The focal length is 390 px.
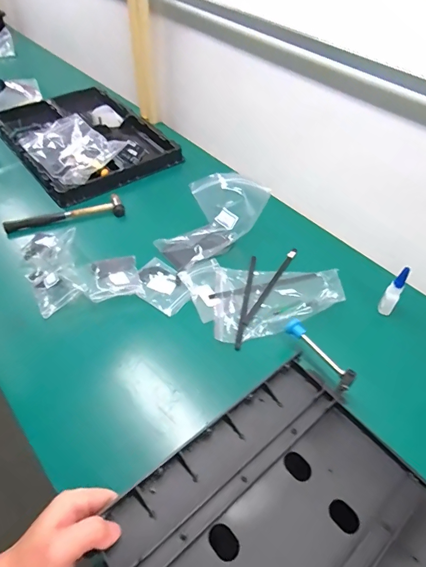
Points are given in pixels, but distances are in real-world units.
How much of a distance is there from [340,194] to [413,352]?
34.1 cm

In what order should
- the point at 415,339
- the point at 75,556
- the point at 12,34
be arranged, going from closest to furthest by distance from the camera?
the point at 75,556 < the point at 415,339 < the point at 12,34

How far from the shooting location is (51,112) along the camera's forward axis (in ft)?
3.868

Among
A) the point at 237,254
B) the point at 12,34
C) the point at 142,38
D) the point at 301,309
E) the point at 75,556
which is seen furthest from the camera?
the point at 12,34

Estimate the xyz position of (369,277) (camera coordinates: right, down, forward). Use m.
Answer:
(0.332, -0.014, 0.827)

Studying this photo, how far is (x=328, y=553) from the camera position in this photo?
39.5 centimetres

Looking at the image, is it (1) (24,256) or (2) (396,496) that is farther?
(1) (24,256)

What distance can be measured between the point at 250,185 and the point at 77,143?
0.545 metres

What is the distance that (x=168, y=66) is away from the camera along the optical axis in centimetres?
104.6

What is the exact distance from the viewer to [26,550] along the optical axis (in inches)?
13.80

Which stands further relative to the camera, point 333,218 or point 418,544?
point 333,218

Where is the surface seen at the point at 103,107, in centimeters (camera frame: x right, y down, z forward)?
(-31.3, -50.6, 111.4)

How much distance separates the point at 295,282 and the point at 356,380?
0.231m

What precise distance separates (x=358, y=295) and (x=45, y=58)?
1573mm

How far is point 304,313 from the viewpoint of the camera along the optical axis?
26.41 inches

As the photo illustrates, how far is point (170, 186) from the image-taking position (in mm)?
1052

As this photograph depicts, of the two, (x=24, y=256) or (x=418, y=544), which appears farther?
(x=24, y=256)

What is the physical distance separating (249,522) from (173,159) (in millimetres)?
847

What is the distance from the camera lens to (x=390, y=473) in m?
0.441

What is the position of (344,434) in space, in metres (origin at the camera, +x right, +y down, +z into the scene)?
(0.158, 0.181, 0.466)

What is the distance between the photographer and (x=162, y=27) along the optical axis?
98.2 cm

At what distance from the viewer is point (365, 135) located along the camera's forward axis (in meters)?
0.734

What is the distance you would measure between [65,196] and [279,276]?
523 millimetres
